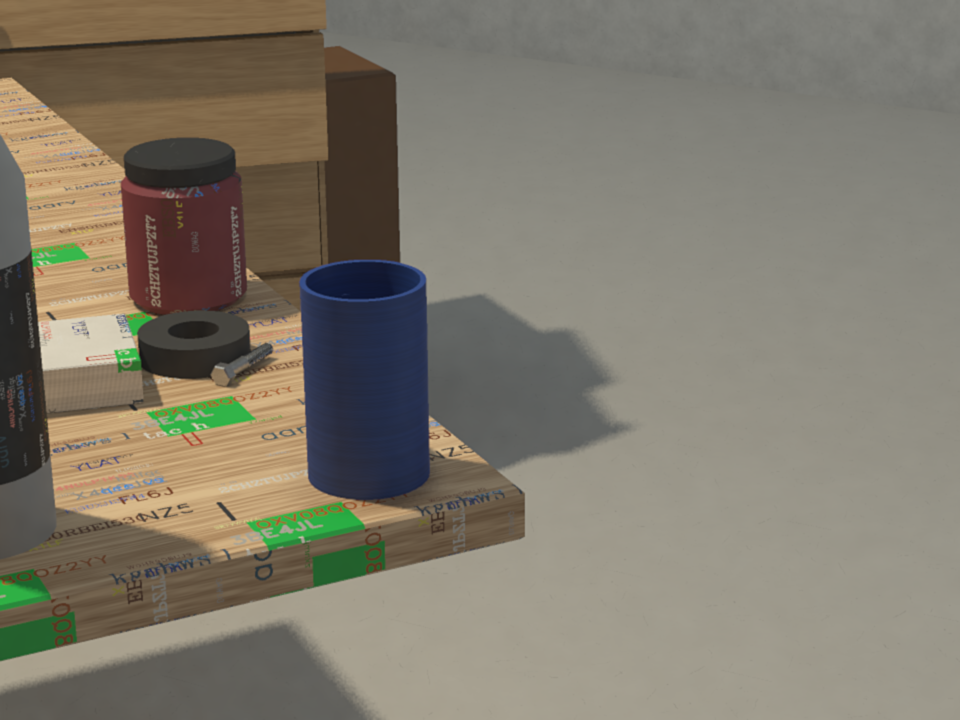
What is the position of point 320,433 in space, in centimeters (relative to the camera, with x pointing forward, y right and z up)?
(108.0, -8.4, -3.9)

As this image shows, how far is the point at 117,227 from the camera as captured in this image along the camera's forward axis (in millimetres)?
1528

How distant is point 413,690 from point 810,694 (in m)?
0.432

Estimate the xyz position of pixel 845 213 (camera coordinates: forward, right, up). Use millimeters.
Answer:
(3831, 685, 275)

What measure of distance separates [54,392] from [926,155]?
3.250m

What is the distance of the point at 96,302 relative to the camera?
4.510 feet

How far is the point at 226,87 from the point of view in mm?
2349

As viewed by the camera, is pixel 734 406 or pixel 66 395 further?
pixel 734 406

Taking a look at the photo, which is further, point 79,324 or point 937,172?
point 937,172

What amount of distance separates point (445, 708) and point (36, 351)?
4.123ft

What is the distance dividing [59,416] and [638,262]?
2448mm

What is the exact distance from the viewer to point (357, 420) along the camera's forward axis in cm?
106.7

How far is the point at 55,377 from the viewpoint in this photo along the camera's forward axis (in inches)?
46.82

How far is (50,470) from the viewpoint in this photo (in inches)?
41.09

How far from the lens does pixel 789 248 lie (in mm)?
3641

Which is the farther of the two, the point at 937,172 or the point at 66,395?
the point at 937,172

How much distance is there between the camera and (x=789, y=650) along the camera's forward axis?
2308 millimetres
